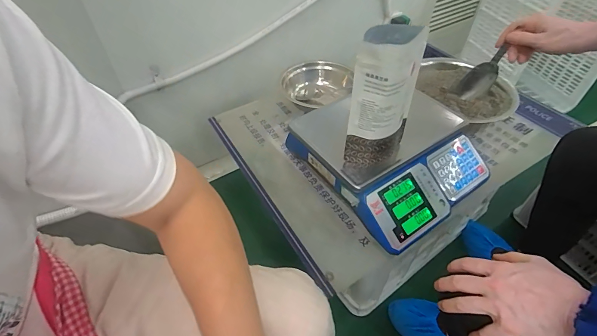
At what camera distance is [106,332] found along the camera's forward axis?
351 millimetres

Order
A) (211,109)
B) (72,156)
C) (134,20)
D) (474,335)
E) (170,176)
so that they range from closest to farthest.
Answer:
(72,156) → (170,176) → (474,335) → (211,109) → (134,20)

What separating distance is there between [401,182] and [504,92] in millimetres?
396

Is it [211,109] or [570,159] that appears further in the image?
[211,109]

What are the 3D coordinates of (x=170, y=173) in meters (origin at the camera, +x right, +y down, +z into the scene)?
(-0.118, 0.005, 0.292)

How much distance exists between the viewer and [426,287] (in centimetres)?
87.0

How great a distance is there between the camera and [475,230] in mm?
947

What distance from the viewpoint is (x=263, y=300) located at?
0.345 m

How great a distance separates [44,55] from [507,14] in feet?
4.902

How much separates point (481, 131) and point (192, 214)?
29.39 inches

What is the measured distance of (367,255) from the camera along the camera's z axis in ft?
2.076

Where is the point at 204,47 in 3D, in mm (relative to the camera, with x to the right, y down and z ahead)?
(-330, -424, 1113)

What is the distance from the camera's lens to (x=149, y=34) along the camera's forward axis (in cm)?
106.3

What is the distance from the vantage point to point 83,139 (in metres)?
0.218

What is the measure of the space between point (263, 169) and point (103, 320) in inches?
17.15

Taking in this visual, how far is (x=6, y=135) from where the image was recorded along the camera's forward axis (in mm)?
181

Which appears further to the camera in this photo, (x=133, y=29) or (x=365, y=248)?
(x=133, y=29)

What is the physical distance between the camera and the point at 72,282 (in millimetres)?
382

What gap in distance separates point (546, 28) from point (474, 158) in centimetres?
25.5

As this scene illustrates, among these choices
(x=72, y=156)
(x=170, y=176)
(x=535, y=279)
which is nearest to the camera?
(x=72, y=156)

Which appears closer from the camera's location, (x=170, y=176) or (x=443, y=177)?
(x=170, y=176)

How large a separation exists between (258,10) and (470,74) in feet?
2.444

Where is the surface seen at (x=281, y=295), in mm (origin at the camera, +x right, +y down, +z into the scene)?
(-20, 143, 354)
